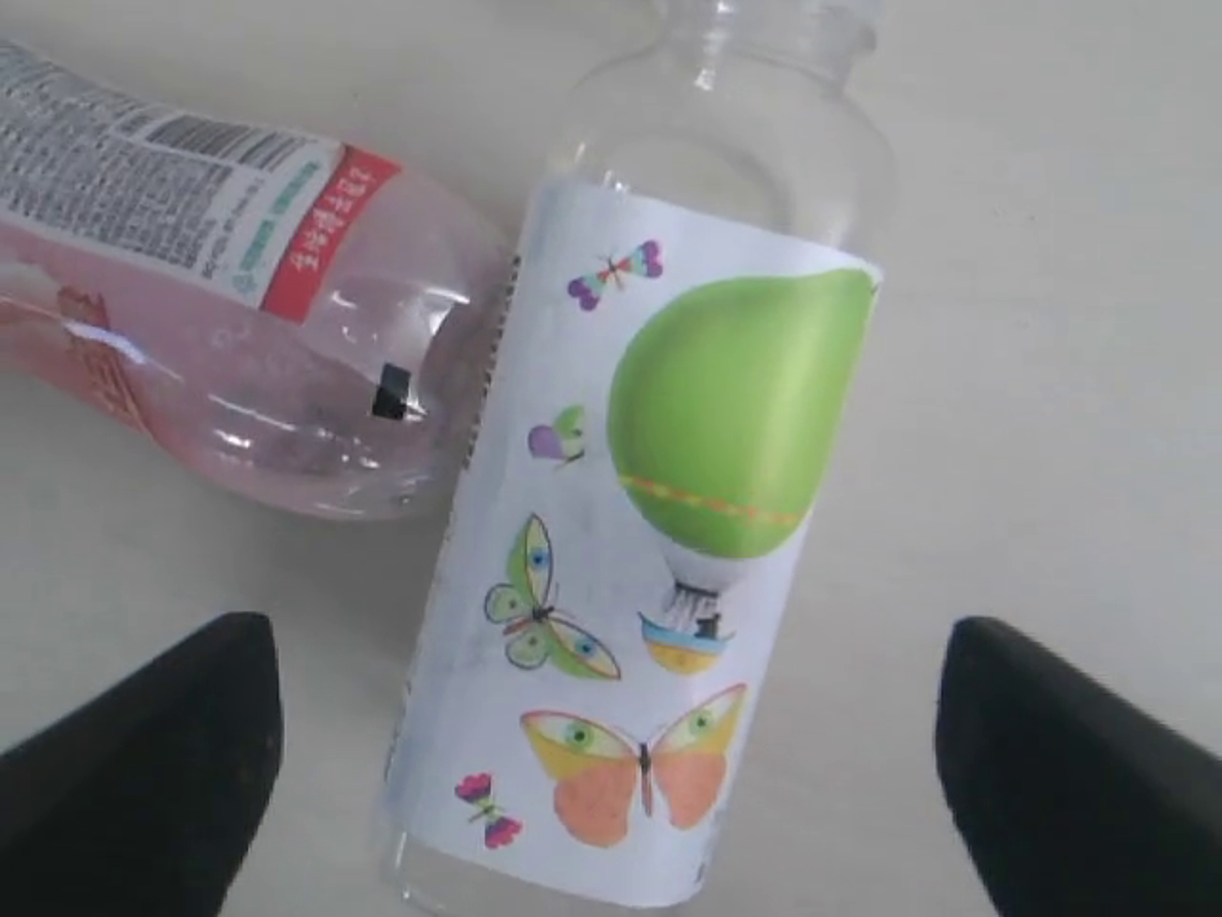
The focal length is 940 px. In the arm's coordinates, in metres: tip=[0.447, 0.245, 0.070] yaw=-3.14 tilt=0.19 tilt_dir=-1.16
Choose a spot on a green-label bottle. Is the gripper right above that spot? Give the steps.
Green-label bottle: at (659, 554)
Going straight down, the gripper lands at: (629, 598)
Gap right in the image ≈ 0.004 m
Gap up in the image ≈ 0.007 m
Image right, in the arm's axes = (cos(yaw), sin(yaw)) = (cos(-3.14), sin(-3.14)) = (-1.000, -0.002)
Image up, in the arm's axes = (-sin(yaw), cos(yaw)) = (0.002, -1.000)
Move = gap right × image right + gap up × image up = 0.004 × (-1.000, -0.002) + 0.007 × (0.002, -1.000) = (-0.004, -0.007) m
Target = tip + move = (0.447, 0.245) + (-0.004, -0.007) = (0.443, 0.238) m
Distance to move = √((-0.004)² + (-0.007)²) = 0.008 m
Lined up (within 0.02 m)? 0.008 < 0.02, so yes
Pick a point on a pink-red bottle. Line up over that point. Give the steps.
Pink-red bottle: at (230, 327)
Going straight down, the gripper lands at: (629, 598)
Gap right in the image ≈ -0.067 m
Gap up in the image ≈ 0.040 m
Image right, in the arm's axes = (cos(yaw), sin(yaw)) = (cos(-3.14), sin(-3.14)) = (-1.000, -0.002)
Image up, in the arm's axes = (-sin(yaw), cos(yaw)) = (0.002, -1.000)
Move = gap right × image right + gap up × image up = -0.067 × (-1.000, -0.002) + 0.040 × (0.002, -1.000) = (0.067, -0.040) m
Target = tip + move = (0.447, 0.245) + (0.067, -0.040) = (0.514, 0.205) m
Distance to move = √(0.067² + (-0.040)²) = 0.078 m
Lined up before the move (within 0.02 m)? 0.078 ≥ 0.02, so no
